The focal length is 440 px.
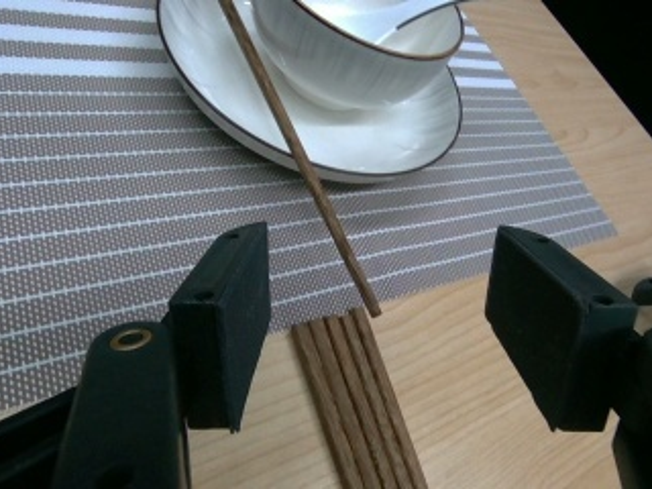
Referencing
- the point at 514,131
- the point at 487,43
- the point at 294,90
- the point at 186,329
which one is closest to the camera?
the point at 186,329

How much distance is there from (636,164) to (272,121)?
1.166 feet

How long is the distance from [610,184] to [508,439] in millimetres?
261

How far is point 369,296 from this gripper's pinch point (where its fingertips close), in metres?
0.061

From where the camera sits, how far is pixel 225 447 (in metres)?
0.163

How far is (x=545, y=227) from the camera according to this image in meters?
0.300

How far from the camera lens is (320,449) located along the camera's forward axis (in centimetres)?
17.4

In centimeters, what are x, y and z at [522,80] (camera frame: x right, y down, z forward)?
(17.8, -14.9, 39.4)

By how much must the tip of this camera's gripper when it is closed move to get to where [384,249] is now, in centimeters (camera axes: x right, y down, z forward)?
(1.8, -0.5, 12.3)

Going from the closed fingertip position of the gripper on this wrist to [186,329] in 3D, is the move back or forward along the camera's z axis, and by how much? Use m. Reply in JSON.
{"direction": "back", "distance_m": 0.040}

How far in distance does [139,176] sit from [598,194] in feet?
1.099

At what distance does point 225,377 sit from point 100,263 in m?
0.127

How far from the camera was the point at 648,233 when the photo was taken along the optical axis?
0.347 m

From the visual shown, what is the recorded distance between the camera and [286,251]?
0.213 meters

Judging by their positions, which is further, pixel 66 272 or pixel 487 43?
pixel 487 43

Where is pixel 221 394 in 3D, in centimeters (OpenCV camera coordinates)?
(-1.8, 2.6, 7.7)

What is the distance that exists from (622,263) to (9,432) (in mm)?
361

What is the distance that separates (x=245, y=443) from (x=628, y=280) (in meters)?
0.287

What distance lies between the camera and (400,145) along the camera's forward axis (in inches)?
10.61

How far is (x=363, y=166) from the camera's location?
0.246 m

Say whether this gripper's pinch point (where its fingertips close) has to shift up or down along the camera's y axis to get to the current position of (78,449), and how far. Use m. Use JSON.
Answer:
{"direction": "down", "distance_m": 0.016}

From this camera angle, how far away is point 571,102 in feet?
1.347

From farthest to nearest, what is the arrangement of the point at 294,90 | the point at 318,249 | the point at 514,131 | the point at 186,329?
the point at 514,131
the point at 294,90
the point at 318,249
the point at 186,329

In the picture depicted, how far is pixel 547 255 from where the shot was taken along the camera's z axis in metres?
0.087

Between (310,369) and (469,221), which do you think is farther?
(469,221)

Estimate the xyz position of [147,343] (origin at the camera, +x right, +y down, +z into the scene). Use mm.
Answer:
(-28, 15, 70)
